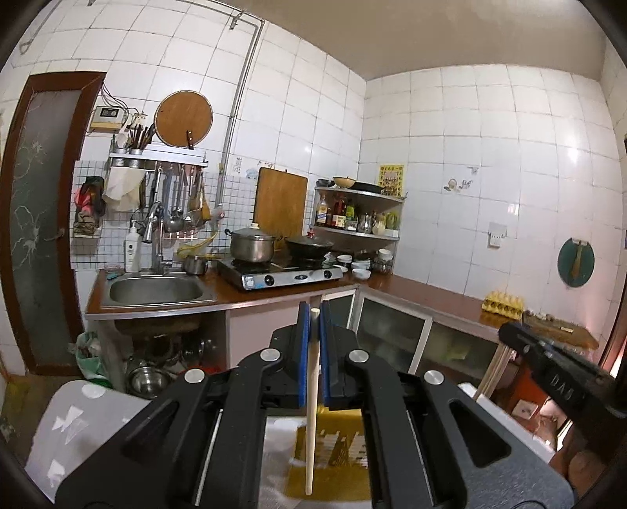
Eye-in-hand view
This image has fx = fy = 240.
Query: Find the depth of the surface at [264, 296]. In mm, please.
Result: That's 1108 millimeters.
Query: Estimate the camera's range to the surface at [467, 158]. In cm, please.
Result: It's about 150.9 centimeters away.
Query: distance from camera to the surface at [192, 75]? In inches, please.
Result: That's 42.4 inches.
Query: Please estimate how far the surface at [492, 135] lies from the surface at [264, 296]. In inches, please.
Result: approx 77.2 inches
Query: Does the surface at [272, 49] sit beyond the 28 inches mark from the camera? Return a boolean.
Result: true
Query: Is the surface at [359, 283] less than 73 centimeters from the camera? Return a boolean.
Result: false
